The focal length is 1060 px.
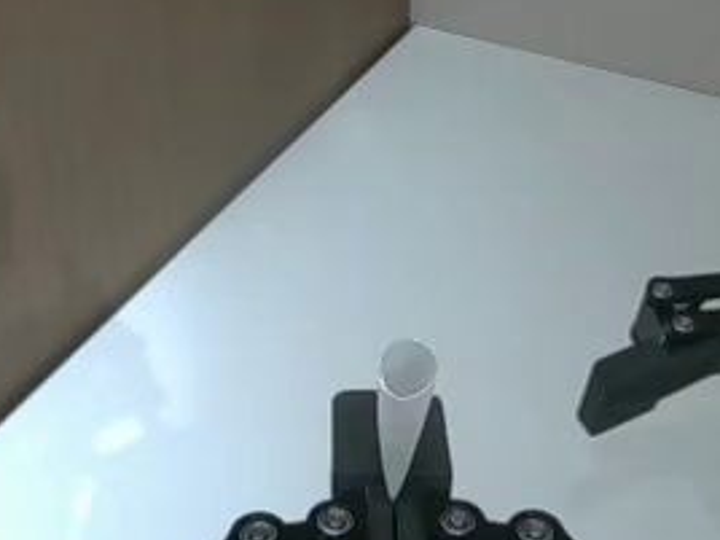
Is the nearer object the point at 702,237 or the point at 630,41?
the point at 702,237

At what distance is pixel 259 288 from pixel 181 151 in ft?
0.290

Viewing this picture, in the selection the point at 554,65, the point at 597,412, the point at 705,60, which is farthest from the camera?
the point at 554,65

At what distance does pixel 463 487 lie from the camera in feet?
1.609

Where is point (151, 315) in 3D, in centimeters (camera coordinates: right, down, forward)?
(-11.2, 2.4, 57.4)

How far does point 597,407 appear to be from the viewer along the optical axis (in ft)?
0.791

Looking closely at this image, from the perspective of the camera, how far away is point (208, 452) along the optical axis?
0.502 metres

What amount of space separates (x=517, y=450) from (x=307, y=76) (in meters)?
0.313

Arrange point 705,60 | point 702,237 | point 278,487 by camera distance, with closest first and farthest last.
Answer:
point 278,487 < point 702,237 < point 705,60

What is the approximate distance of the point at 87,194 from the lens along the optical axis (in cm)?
52.5

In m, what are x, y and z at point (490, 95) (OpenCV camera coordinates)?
(0.094, -0.127, 0.760)

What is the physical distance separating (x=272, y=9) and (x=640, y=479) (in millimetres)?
342

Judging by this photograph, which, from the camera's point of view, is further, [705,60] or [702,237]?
[705,60]

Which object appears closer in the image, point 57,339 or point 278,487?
point 278,487

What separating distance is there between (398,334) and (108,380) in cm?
15.2

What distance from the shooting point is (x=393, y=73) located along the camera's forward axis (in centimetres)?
78.5

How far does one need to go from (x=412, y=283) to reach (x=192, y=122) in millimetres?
154

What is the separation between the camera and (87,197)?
0.526 metres

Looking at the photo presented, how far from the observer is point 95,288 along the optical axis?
1.839 feet

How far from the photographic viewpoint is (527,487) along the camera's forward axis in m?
0.490

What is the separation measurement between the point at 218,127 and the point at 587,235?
0.228 m

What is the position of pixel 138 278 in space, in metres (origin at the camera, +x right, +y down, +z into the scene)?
(-0.124, 0.004, 0.593)

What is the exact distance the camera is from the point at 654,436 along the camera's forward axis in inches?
20.20
